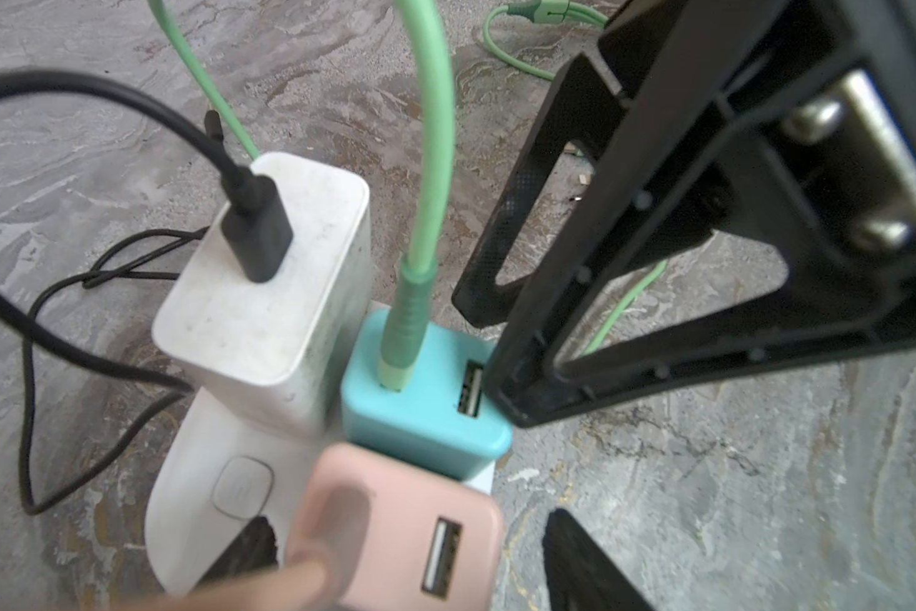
If you crop this photo from the top edge downward, is the white charger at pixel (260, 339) the last of the two to be cut away, compared with the pink plug?
A: yes
B: no
Answer:
B
To group a napkin with the white charger, which side of the photo, left or right, should it be placed on?
A: right
B: left
Answer:
B
If this photo were flipped top-to-bottom, would the pink plug be to the left or right of the white charger?
A: right
B: left
Answer:
A
If pixel rows were numbered from the bottom of the photo upward, which of the white charger or the pink plug would sit on a lower-numbered row?
A: the pink plug
B: the white charger
Answer:
A
